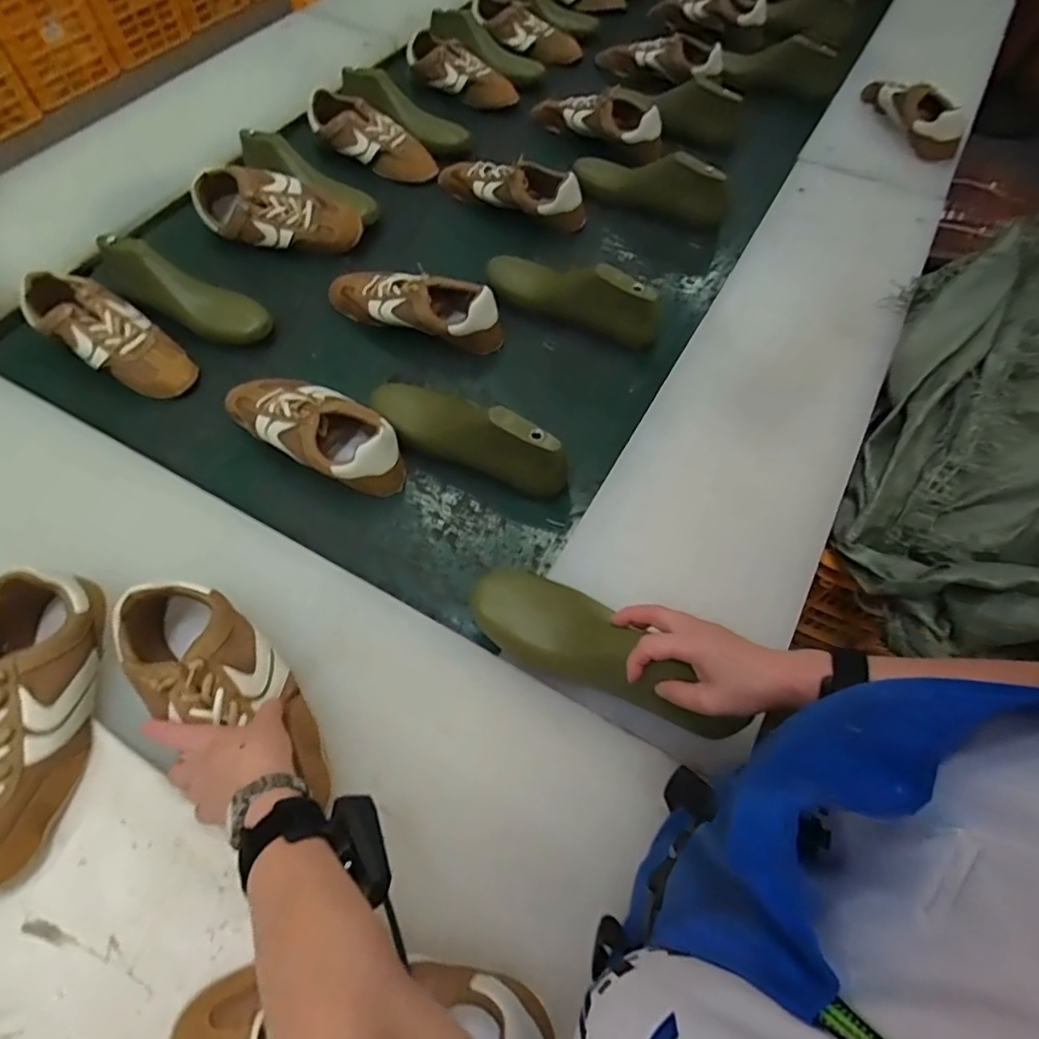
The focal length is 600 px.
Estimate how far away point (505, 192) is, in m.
0.949
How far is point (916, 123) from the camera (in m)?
1.055
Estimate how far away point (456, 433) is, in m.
0.672
